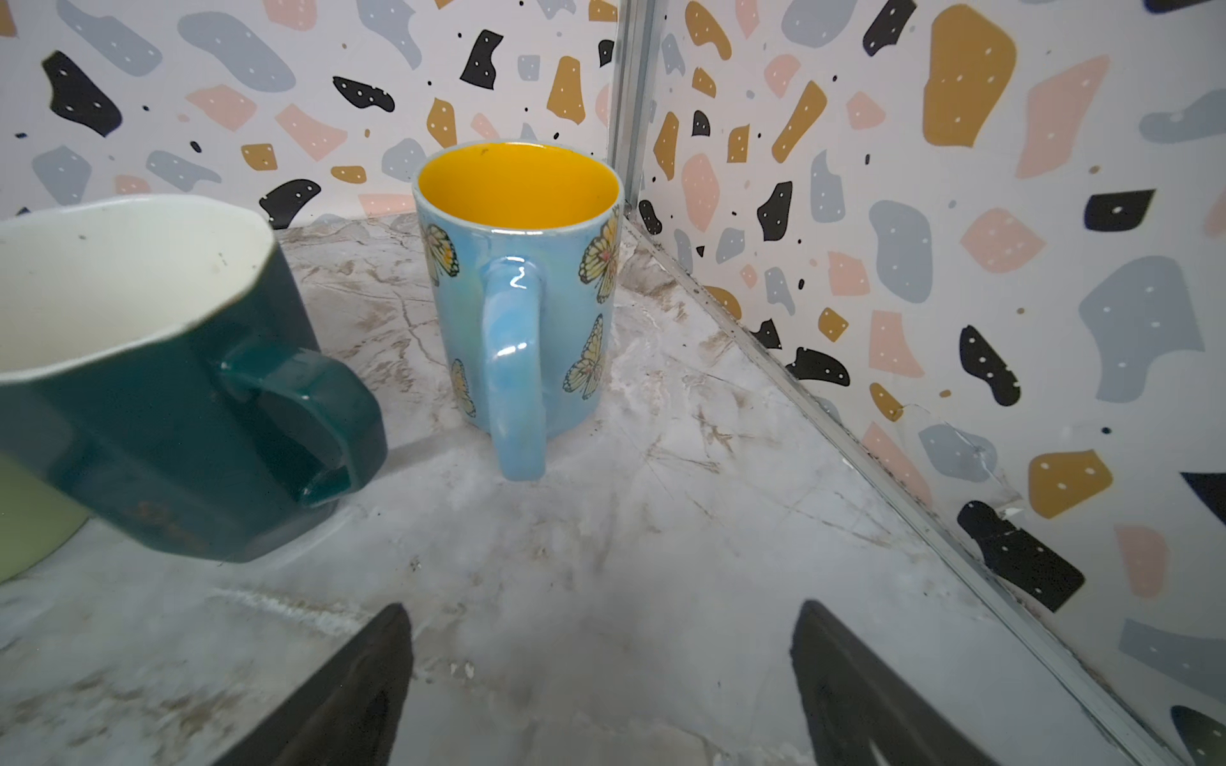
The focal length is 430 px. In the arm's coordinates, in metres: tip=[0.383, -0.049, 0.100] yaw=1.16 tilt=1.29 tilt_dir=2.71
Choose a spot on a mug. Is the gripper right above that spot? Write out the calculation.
Mug: at (181, 410)
Where the gripper would land: (587, 720)
Error right in the picture: about -0.114 m
Error up in the picture: about 0.042 m
Picture right, in the arm's axes = (cos(yaw), sin(yaw)) = (cos(1.16), sin(1.16)) = (0.399, 0.917)
Picture up, in the arm's axes = (-sin(yaw), cos(yaw)) = (-0.917, 0.399)
Move = error right * picture right + error up * picture up = -0.114 * (0.399, 0.917) + 0.042 * (-0.917, 0.399) = (-0.084, -0.088) m
Target = tip + move = (0.383, -0.049) + (-0.084, -0.088) = (0.299, -0.137) m
Length of the move = sqrt((-0.084)^2 + (-0.088)^2) = 0.122 m
Lined up (within 0.02 m)? 0.122 >= 0.02, so no
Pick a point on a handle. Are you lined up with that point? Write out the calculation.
Handle: at (513, 283)
Where the gripper would land: (587, 720)
Error right in the picture: about -0.035 m
Error up in the picture: about 0.092 m
Picture right, in the arm's axes = (cos(yaw), sin(yaw)) = (cos(1.16), sin(1.16)) = (0.399, 0.917)
Picture up, in the arm's axes = (-sin(yaw), cos(yaw)) = (-0.917, 0.399)
Move = error right * picture right + error up * picture up = -0.035 * (0.399, 0.917) + 0.092 * (-0.917, 0.399) = (-0.098, 0.005) m
Target = tip + move = (0.383, -0.049) + (-0.098, 0.005) = (0.285, -0.044) m
Length of the move = sqrt((-0.098)^2 + 0.005^2) = 0.098 m
Lined up (within 0.02 m)? 0.098 >= 0.02, so no
